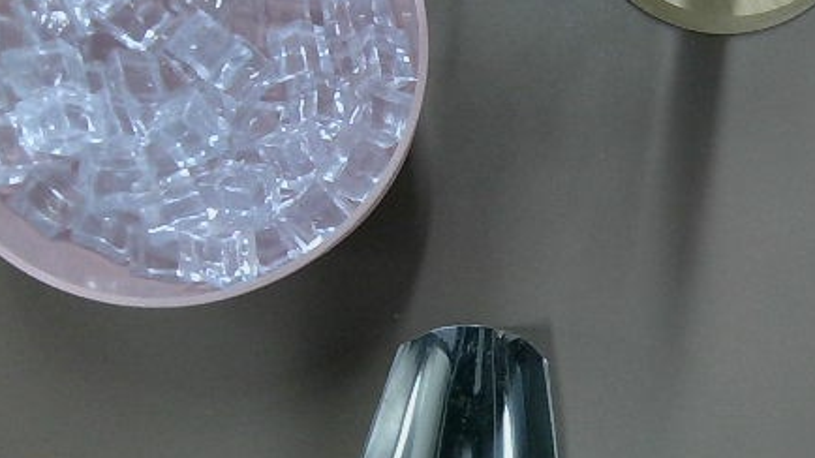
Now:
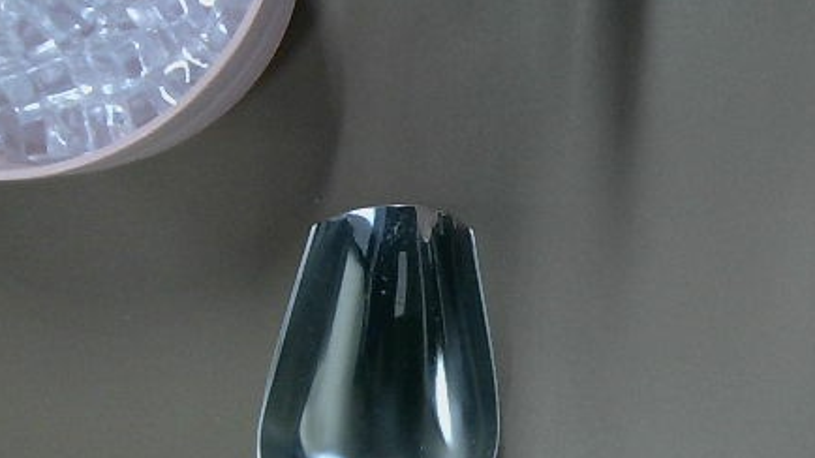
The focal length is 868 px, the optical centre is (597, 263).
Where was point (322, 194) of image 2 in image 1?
[401, 311]
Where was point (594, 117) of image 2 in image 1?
[656, 257]
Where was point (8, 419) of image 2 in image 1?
out of view
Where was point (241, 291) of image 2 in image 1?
[320, 394]
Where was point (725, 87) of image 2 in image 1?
[776, 240]
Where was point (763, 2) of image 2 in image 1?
[814, 167]
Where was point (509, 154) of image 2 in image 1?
[577, 286]
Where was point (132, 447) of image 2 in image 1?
out of view
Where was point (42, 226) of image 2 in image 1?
[136, 319]
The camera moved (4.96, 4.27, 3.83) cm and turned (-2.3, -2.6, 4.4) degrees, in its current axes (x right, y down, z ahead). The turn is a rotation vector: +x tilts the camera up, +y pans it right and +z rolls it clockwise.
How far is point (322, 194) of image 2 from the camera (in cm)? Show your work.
Same point in image 1: (401, 311)
Lens distortion: small
Corrected for the turn = (401, 311) rotated by (2.3, 2.6, -4.4) degrees = (445, 289)
Shift in x = 445 − 322 = 123 px
Pixels from centre = 445 − 597 = -152 px
Depth = (focal length × move right − pixels from centre × move ahead) / shift = (868 × 4.96 − (-152) × 3.83) / 123 = (4305.28 − (-582.16)) / 123 = 4887.44 / 123 = 39.7 cm
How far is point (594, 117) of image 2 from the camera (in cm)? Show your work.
Same point in image 1: (656, 257)
Lens distortion: small
Corrected for the turn = (656, 257) rotated by (2.3, 2.6, -4.4) degrees = (694, 216)
Shift in x = 694 − 594 = 100 px
Pixels from centre = 694 − 597 = 97 px
Depth = (focal length × move right − pixels from centre × move ahead) / shift = (868 × 4.96 − 97 × 3.83) / 100 = (4305.28 − 371.51) / 100 = 3933.77 / 100 = 39.3 cm
